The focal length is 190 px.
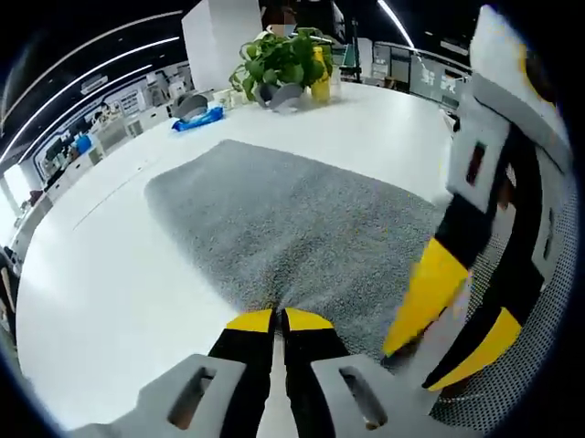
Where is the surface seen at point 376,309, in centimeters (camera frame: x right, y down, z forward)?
(5.8, 5.6, 10.4)

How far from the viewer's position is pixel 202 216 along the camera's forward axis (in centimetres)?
19.1

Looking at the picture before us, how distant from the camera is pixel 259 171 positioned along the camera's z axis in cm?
22.9

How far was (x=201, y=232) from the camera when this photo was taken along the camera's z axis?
176mm

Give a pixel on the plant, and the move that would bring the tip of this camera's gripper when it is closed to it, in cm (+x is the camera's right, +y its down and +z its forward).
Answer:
(283,58), offset (-0.1, -54.6, 30.7)

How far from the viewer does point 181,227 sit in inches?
7.43

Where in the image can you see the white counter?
(111,264)

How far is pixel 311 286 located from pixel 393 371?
0.089 metres

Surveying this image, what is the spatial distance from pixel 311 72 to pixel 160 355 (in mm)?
688

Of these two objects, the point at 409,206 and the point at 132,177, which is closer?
the point at 409,206

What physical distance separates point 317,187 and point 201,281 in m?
0.139

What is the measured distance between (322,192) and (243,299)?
0.120m

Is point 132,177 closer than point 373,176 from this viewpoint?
No

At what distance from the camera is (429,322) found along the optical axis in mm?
48

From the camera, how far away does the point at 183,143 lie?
1.343 feet

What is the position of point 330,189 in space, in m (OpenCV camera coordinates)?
(0.044, -0.032, 0.185)

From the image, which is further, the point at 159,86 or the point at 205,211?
the point at 159,86

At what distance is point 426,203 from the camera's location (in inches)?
6.18

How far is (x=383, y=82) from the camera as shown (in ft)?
15.830
